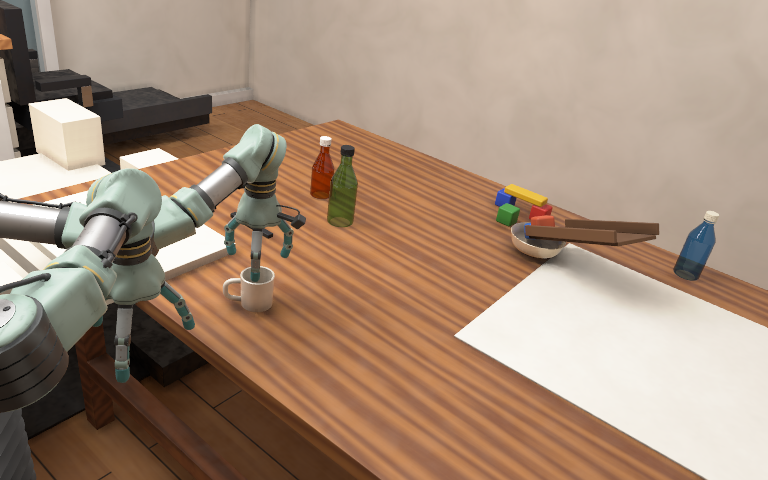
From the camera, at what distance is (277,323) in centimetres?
122.8

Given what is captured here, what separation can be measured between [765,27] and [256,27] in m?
3.427

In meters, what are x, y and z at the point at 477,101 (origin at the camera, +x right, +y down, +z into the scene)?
(0.573, -0.849, 3.649)

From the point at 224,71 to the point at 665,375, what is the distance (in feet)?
13.814

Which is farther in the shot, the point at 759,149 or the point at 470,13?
the point at 470,13

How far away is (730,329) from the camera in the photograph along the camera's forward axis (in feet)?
4.666

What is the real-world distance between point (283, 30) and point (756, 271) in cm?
347.9

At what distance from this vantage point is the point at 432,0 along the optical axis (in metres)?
3.623

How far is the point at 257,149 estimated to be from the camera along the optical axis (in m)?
1.059

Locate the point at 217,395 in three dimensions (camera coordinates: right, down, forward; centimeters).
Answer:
(-57.4, 53.6, 205.1)

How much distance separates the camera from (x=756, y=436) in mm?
1114

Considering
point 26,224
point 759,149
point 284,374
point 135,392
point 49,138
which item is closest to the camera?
point 26,224

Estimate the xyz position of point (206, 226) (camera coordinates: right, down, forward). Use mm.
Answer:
(-442, -34, 1484)

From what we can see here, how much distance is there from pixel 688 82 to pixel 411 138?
1.734 metres

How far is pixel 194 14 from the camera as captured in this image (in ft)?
14.001

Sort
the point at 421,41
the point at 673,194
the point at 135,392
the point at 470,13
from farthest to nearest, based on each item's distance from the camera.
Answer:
1. the point at 421,41
2. the point at 470,13
3. the point at 673,194
4. the point at 135,392

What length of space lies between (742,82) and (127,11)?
3598 millimetres

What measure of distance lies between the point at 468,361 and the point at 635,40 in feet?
7.998

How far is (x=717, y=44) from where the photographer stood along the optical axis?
2.777 meters

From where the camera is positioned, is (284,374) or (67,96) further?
(67,96)

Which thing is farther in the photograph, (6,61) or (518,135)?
(518,135)

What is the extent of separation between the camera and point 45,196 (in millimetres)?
1560

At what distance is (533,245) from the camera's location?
166.2cm
